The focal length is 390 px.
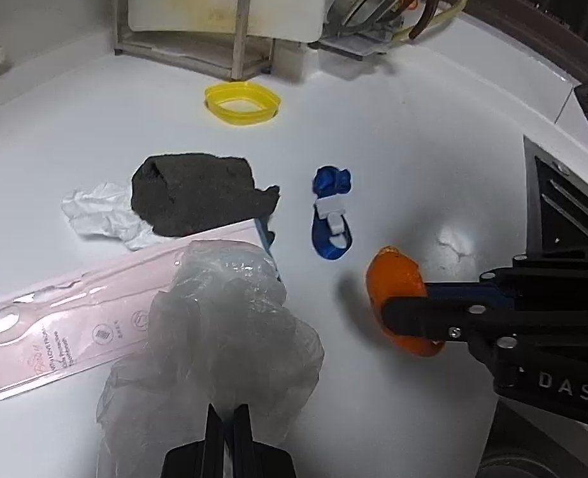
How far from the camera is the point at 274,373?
12.2 cm

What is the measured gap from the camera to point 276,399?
12.1 cm

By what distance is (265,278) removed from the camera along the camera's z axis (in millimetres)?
142

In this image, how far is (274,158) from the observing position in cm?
35.2

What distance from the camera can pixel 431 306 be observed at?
16.0 cm

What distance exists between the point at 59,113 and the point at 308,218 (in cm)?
29.6

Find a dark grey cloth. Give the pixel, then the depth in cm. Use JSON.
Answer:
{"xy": [196, 195], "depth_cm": 24.0}

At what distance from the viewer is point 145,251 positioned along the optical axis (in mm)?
212

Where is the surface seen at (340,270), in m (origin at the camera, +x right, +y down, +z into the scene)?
(0.033, 0.021, 0.271)

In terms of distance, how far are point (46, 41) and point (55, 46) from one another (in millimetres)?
19

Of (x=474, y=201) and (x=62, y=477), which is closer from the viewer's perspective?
(x=62, y=477)

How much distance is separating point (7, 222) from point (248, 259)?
0.22 meters

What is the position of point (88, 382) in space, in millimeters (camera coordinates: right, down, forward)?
(-108, 74, 176)

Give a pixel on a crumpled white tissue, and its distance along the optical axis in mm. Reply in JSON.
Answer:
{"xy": [100, 209], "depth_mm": 252}

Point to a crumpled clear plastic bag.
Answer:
(222, 331)

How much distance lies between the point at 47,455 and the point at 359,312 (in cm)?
20.4

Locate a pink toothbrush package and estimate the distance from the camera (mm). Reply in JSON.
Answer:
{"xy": [75, 331], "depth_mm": 181}

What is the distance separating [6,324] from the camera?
172mm

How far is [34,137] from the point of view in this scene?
1.062ft

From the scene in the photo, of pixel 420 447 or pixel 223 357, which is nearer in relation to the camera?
pixel 223 357

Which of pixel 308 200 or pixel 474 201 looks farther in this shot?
pixel 474 201
